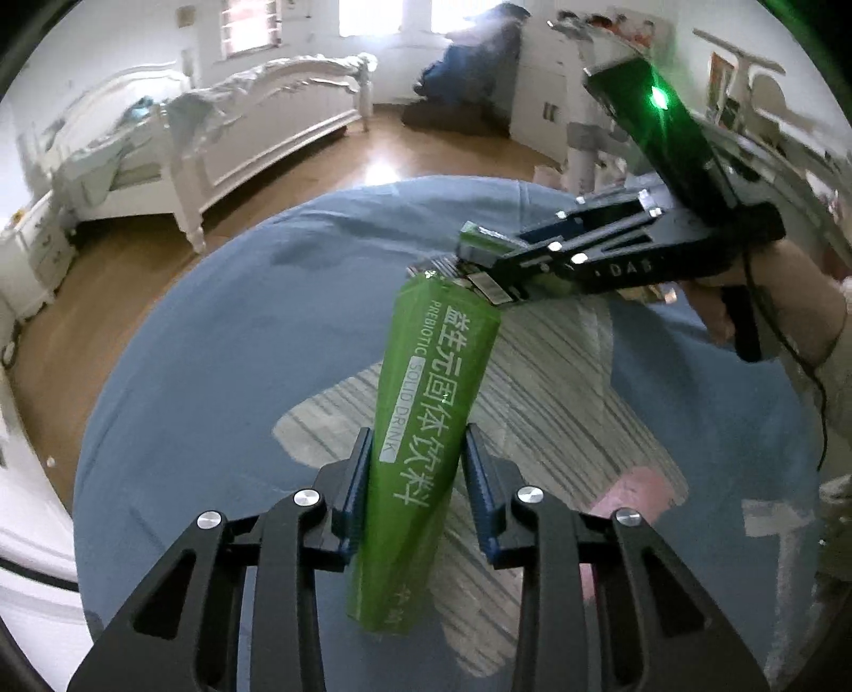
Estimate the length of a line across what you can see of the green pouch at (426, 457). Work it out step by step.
Actual span ≈ 2.9 cm
Opposite edges: (372, 442), (458, 466)
Span in the image = √((458 - 372)² + (466 - 442)²) = 89 px
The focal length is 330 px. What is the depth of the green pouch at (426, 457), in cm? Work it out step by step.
Distance from the camera = focal length × actual span / span in the image = 330 × 2.9 / 89 = 10.8 cm
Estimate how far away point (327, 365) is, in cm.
16.1
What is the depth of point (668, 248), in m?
0.10
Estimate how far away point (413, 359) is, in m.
0.11
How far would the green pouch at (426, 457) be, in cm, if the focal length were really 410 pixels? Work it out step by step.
Distance from the camera = focal length × actual span / span in the image = 410 × 2.9 / 89 = 13.4 cm
